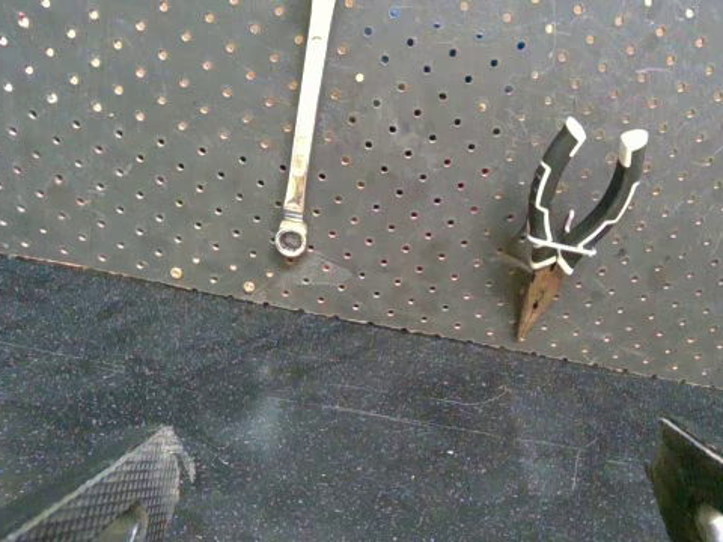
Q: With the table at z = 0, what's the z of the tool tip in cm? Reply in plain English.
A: The tips are 15.0 centimeters up.
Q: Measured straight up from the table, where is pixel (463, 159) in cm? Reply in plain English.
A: Its height is 13.5 centimeters.
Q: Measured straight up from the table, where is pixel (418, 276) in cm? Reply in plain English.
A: Its height is 4.6 centimeters.
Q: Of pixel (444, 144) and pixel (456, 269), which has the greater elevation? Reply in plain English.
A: Pixel (444, 144) is higher.
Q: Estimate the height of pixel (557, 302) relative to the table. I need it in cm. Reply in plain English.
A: It's 4.7 centimeters up.
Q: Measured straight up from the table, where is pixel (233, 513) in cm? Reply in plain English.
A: It's 0.0 centimeters up.
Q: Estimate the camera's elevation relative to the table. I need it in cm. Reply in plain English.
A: It's 22.9 centimeters up.
